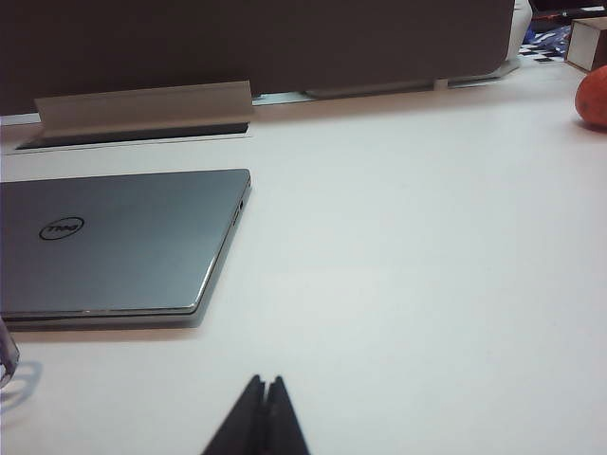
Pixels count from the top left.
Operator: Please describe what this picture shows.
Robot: The picture shows a closed grey laptop on a largely empty white table, with a dark object along the back, a rounded orange-red object at the right edge, and a dark pointed tip at the bottom.
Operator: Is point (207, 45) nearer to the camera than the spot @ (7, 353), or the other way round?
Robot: spot @ (7, 353)
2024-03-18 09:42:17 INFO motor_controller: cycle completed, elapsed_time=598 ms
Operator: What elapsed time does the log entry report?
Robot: 598 ms
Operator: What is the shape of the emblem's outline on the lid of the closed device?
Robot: An oval.
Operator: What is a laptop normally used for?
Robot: It is normally used for portable computing tasks such as writing, browsing and running programs.
